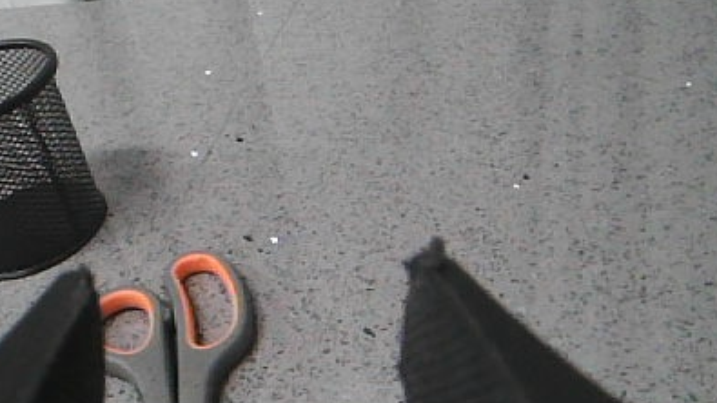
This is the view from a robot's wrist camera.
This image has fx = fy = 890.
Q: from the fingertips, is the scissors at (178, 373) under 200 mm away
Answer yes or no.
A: no
